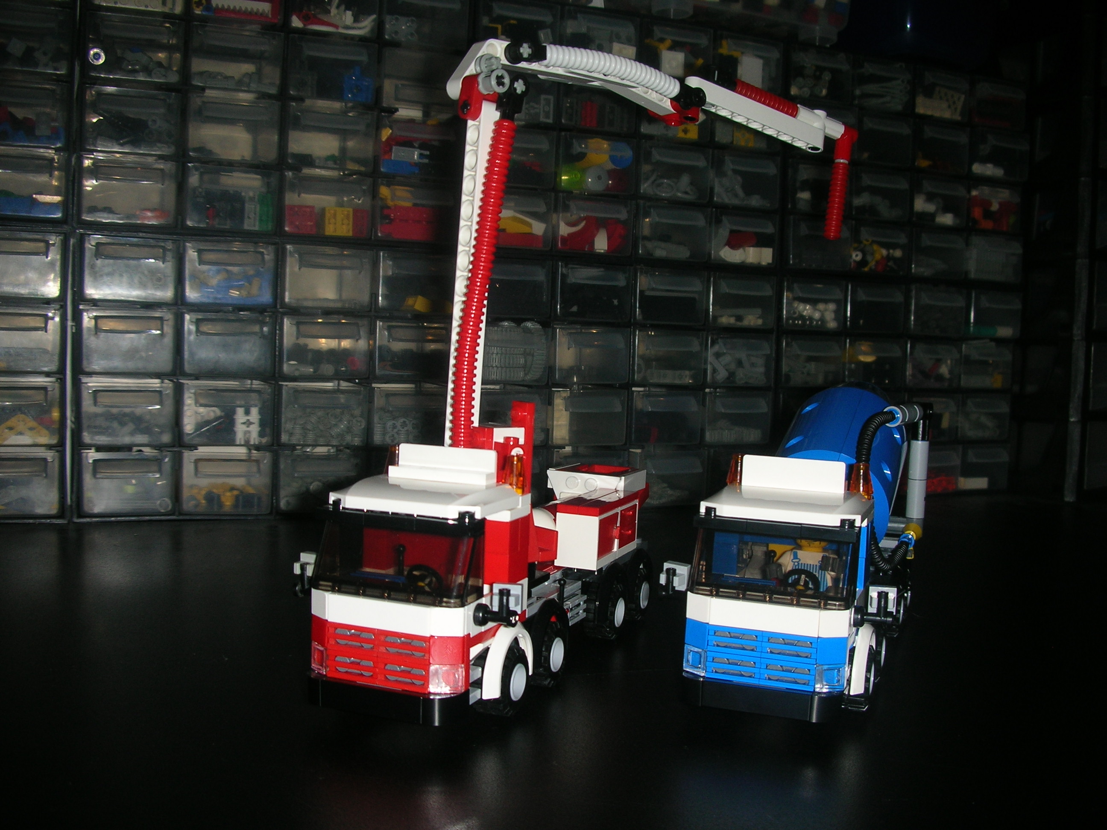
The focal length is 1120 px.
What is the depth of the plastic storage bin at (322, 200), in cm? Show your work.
Endpoints: (284, 203), (371, 203)
Real size ~ 6.0 cm
Size in the image = 371 - 284 = 87 px
Depth = focal length * real size / size in the image = 1120 * 6.0 / 87 = 77.2 cm
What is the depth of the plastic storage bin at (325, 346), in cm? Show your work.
Endpoints: (280, 346), (369, 346)
Real size ~ 5.7 cm
Size in the image = 369 - 280 = 89 px
Depth = focal length * real size / size in the image = 1120 * 5.7 / 89 = 71.7 cm
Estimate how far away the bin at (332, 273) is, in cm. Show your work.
Endpoints: (283, 277), (371, 277)
Real size ~ 5.5 cm
Size in the image = 371 - 283 = 88 px
Depth = focal length * real size / size in the image = 1120 * 5.5 / 88 = 70.0 cm
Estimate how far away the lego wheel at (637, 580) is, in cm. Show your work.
Endpoints: (639, 549), (639, 619)
Real size ~ 2.8 cm
Size in the image = 619 - 549 = 70 px
Depth = focal length * real size / size in the image = 1120 * 2.8 / 70 = 44.8 cm
